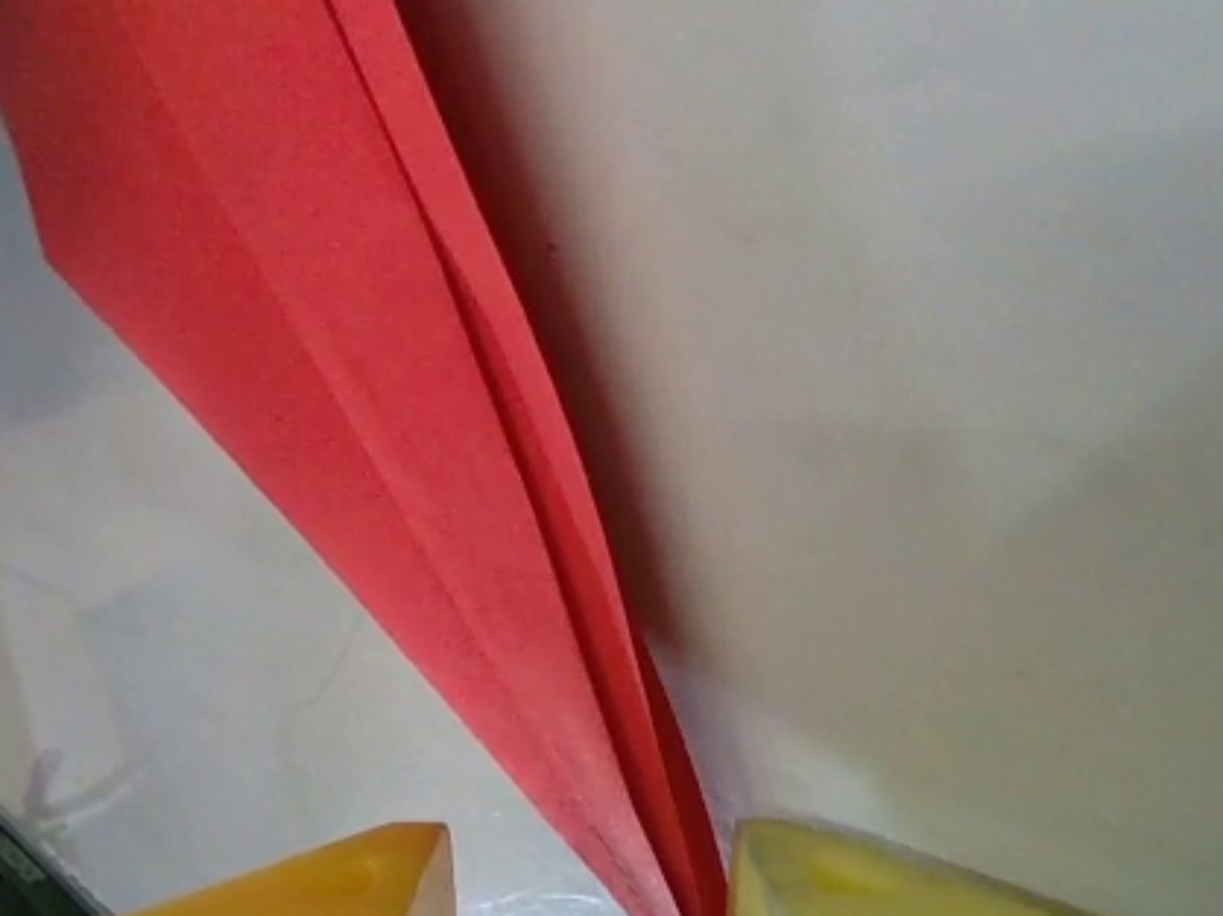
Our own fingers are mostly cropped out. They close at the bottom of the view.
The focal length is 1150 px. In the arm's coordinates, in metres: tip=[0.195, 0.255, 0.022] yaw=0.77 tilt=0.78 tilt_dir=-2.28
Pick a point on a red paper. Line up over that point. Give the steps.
Red paper: at (241, 168)
Where the gripper would land: (649, 833)
Offset right in the image ≈ -0.056 m
Offset up in the image ≈ 0.046 m
Image right, in the arm's axes = (cos(yaw), sin(yaw)) = (cos(0.77), sin(0.77)) = (0.718, 0.696)
Image up, in the arm's axes = (-sin(yaw), cos(yaw)) = (-0.696, 0.718)
Move = offset right × image right + offset up × image up = -0.056 × (0.718, 0.696) + 0.046 × (-0.696, 0.718) = (-0.072, -0.006) m
New position = tip + move = (0.195, 0.255) + (-0.072, -0.006) = (0.123, 0.249) m
Length of the move = √((-0.072)² + (-0.006)²) = 0.072 m
Lined up before moving (within 0.02 m)? 0.072 ≥ 0.02, so no
